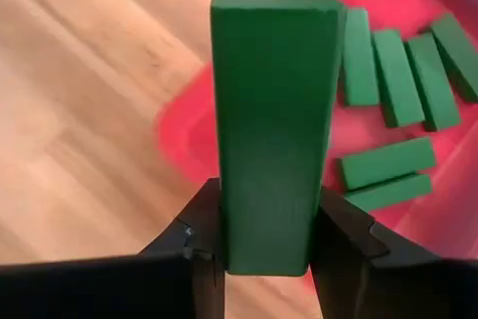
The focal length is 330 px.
[request] The length of the small green block at [399, 94] is what?
[reply] 7.5 cm
[request] Depth to the small green block at [399, 94], please.
[reply] 24.8 cm
